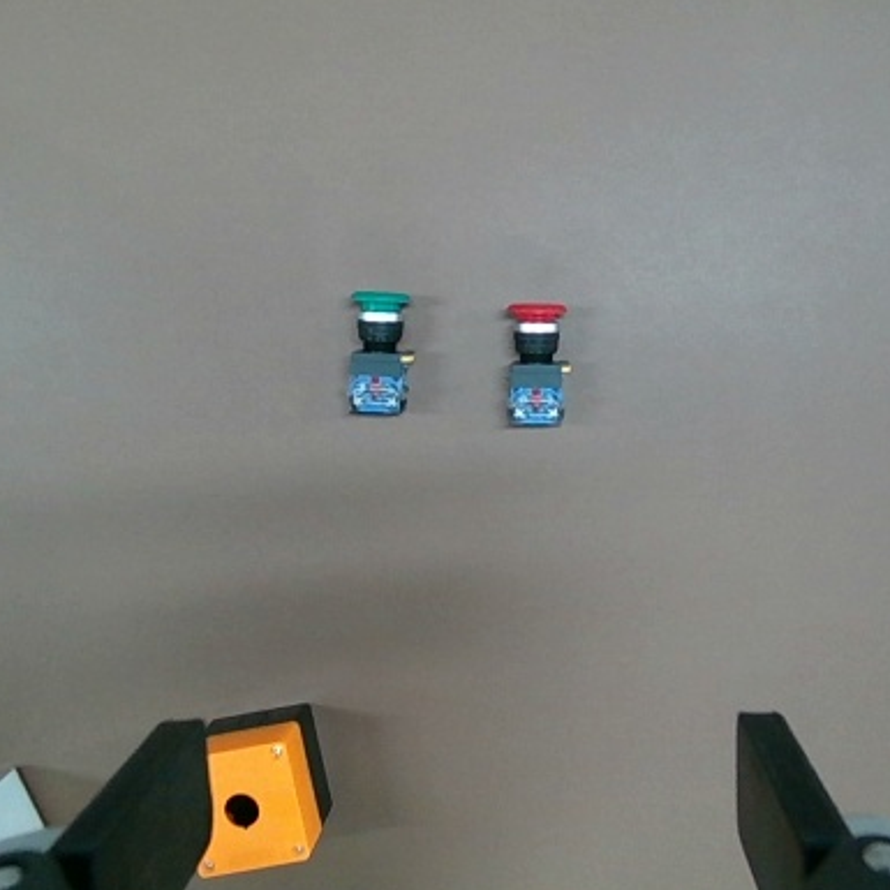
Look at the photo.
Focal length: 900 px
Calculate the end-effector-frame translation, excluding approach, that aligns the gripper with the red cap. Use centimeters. The move is 1.4 cm to the right and 7.2 cm up.
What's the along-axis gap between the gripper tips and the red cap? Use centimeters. 41.5 cm.
